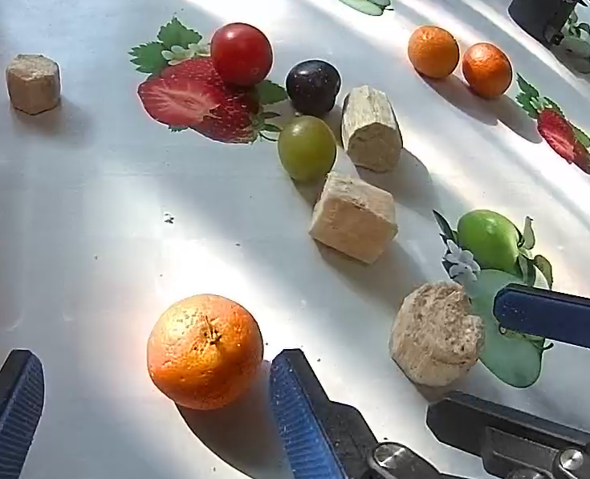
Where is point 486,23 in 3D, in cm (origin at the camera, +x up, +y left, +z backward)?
(18.5, -18.4, -39.3)

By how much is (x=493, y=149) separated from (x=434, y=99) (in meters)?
0.05

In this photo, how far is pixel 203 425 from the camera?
0.15 metres

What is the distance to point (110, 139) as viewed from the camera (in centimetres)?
19.6

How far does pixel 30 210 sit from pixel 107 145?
4.5cm

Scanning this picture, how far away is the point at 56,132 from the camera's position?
7.44 inches

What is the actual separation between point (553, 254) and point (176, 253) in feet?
0.67

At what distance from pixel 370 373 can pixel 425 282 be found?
52 mm

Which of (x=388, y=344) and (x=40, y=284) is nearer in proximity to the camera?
(x=40, y=284)

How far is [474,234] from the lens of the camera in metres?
0.24

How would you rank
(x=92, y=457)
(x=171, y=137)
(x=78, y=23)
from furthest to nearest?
(x=78, y=23) > (x=171, y=137) > (x=92, y=457)

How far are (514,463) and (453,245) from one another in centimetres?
12.6

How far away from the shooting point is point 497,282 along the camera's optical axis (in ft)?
0.74

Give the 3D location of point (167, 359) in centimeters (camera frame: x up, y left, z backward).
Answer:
(-3.4, 3.5, -13.3)

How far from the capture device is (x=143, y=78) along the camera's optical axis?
22.2 centimetres

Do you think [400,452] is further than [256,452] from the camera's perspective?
No

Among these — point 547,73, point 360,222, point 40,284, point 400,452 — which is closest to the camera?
point 400,452

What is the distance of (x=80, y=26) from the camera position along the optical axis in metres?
0.23

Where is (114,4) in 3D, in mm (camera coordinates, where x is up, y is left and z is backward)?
(138, 98, -250)

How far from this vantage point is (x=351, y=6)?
0.32m

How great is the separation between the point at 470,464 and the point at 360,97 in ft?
0.55

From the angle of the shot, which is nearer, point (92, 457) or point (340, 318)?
point (92, 457)

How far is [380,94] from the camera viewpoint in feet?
0.77
